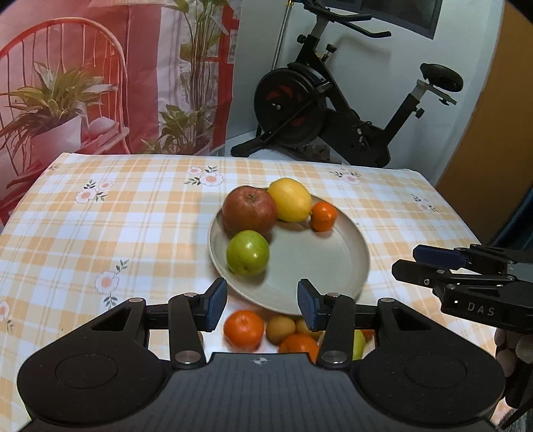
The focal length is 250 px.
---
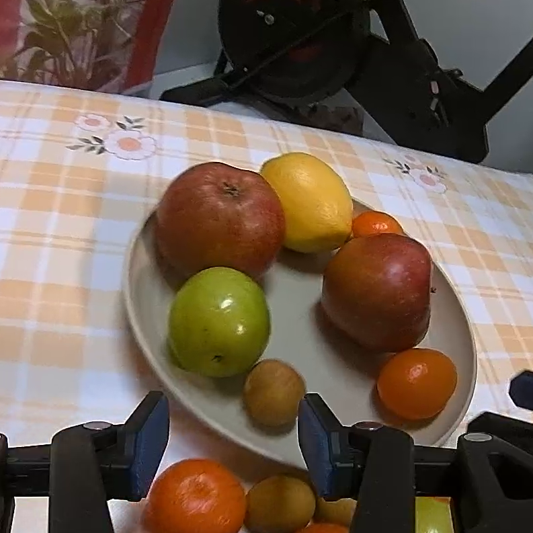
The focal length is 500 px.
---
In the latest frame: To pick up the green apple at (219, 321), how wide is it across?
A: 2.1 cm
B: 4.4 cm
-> B
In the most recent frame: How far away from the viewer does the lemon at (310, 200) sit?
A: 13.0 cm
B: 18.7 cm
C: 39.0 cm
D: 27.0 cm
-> D
